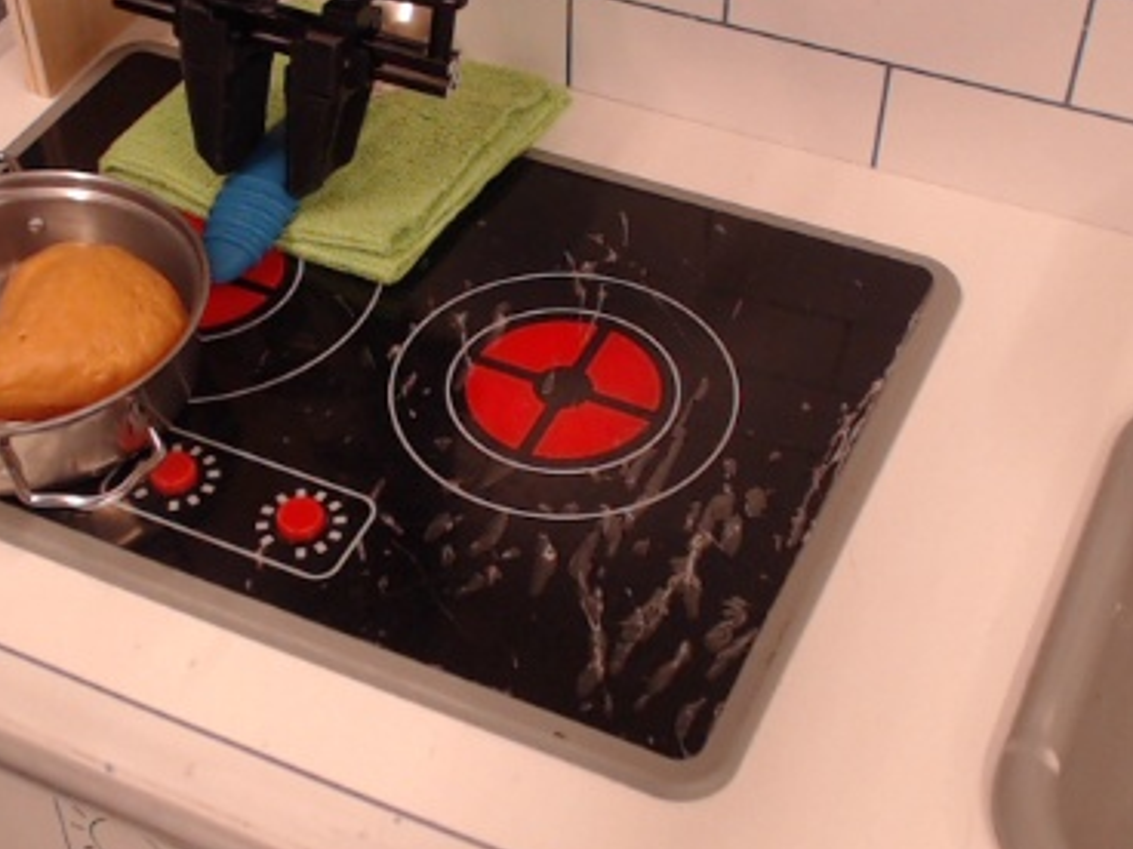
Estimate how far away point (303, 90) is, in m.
0.50
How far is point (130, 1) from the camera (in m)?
0.52
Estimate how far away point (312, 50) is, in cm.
49.3
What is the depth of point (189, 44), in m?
0.51
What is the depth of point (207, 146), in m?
0.52
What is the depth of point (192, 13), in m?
0.50
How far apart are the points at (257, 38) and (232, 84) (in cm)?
1.5
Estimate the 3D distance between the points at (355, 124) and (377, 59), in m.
0.03
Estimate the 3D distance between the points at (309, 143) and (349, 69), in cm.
2.4
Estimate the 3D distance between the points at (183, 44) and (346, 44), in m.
0.05
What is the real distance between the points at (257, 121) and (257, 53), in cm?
2.2
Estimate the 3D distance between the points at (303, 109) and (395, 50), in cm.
3.0
